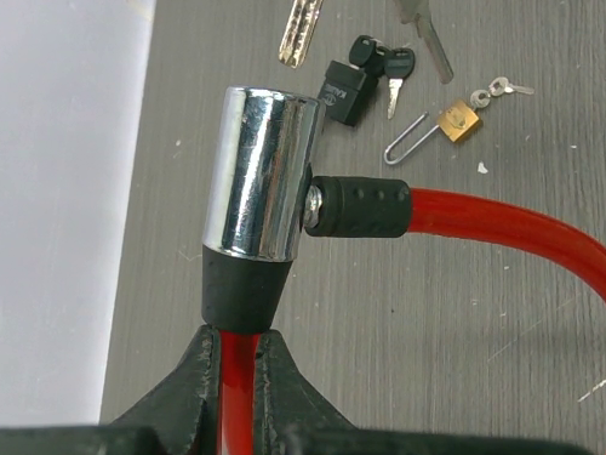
First claim: the chrome cylinder near (272, 118) is nearer the camera than the key near (400, 61). Second claim: the key near (400, 61) is nearer the camera than the chrome cylinder near (272, 118). Which is true, the second claim or the first claim?
Answer:
the first claim
If the camera faces along -z, as in OpenGL, which would have the smaller z coordinate, the key near (400, 61) or the chrome cylinder near (272, 118)?
Answer:
the key
On a slide of this picture viewed from its reverse side, which way from the chrome cylinder near (272, 118) is the key near (400, 61), left or right?
Answer:
left
Which way would a fan aimed from the chrome cylinder near (272, 118) at the key near (400, 61) push the air, left or right as seen by the camera?
Answer:
right
